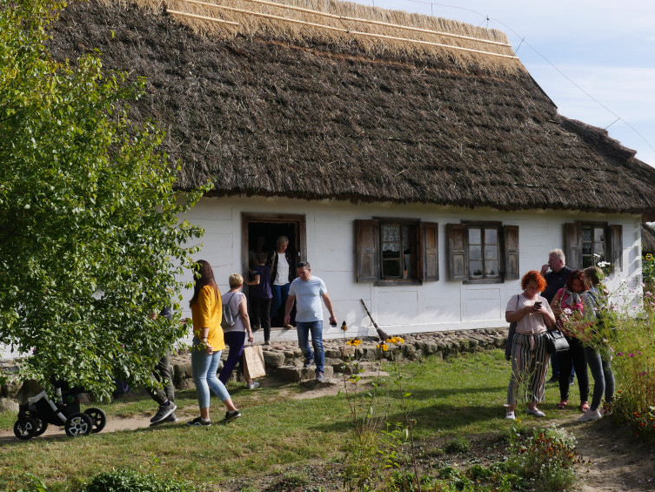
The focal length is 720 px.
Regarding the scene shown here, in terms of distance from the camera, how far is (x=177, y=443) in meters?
6.06

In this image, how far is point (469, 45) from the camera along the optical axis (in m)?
15.4

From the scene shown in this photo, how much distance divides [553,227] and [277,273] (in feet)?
18.5

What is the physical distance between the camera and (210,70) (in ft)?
37.2

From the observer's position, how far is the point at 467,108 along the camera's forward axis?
13.7 m

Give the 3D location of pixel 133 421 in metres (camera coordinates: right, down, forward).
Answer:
(-1.95, 1.77, 7.36)

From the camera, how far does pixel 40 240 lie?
4.16m

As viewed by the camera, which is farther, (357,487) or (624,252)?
(624,252)

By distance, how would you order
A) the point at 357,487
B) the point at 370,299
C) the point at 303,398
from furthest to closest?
the point at 370,299 → the point at 303,398 → the point at 357,487

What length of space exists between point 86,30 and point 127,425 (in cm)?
636

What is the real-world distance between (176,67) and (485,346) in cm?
671

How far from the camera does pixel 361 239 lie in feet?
37.6

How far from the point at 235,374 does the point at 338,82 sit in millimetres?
5778

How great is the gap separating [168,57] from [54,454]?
7091 mm

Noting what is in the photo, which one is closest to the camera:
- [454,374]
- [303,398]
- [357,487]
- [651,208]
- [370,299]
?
[357,487]

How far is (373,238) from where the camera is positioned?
11.6 meters

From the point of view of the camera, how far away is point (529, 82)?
15.7 m

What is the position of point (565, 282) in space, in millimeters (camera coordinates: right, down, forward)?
(2605, 399, 7737)

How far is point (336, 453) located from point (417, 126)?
25.6ft

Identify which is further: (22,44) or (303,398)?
(303,398)

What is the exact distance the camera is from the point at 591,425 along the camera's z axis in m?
6.53

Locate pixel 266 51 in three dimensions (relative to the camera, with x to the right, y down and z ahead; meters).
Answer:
(-1.05, -3.35, 12.42)

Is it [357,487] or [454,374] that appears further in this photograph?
[454,374]
